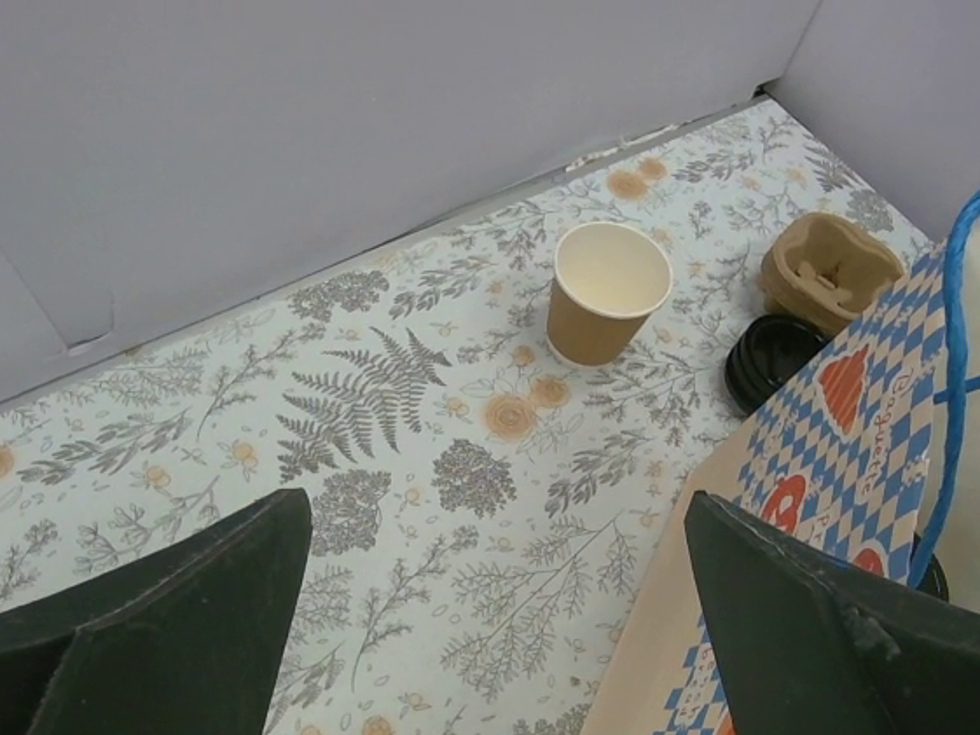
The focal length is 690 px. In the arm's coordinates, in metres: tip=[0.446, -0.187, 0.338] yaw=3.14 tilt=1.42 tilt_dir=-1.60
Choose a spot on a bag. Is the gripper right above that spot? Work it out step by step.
Bag: pixel (830, 461)
Where the gripper would land: (418, 718)
Error right in the picture ≈ 0.165 m
Error up in the picture ≈ 0.081 m
Picture right, in the arm's axes = (cos(yaw), sin(yaw)) = (cos(3.14), sin(3.14)) = (-1.000, 0.002)
Picture up, in the arm's axes = (-sin(yaw), cos(yaw)) = (-0.002, -1.000)
Move = error right × picture right + error up × picture up = 0.165 × (-1.000, 0.002) + 0.081 × (-0.002, -1.000) = (-0.165, -0.081) m
New position = tip + move = (0.446, -0.187) + (-0.165, -0.081) = (0.281, -0.268) m
Distance to move = √((-0.165)² + (-0.081)²) = 0.184 m
Lined up (within 0.02 m)? 0.184 ≥ 0.02, so no
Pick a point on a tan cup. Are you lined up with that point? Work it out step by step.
Tan cup: pixel (614, 274)
Where the gripper would land: (418, 718)
Error right in the picture ≈ 0.125 m
Error up in the picture ≈ 0.315 m
Picture right, in the arm's axes = (cos(yaw), sin(yaw)) = (cos(3.14), sin(3.14)) = (-1.000, 0.002)
Picture up, in the arm's axes = (-sin(yaw), cos(yaw)) = (-0.002, -1.000)
Move = error right × picture right + error up × picture up = 0.125 × (-1.000, 0.002) + 0.315 × (-0.002, -1.000) = (-0.126, -0.315) m
New position = tip + move = (0.446, -0.187) + (-0.126, -0.315) = (0.320, -0.502) m
Distance to move = √((-0.126)² + (-0.315)²) = 0.339 m
Lined up (within 0.02 m)? 0.339 ≥ 0.02, so no
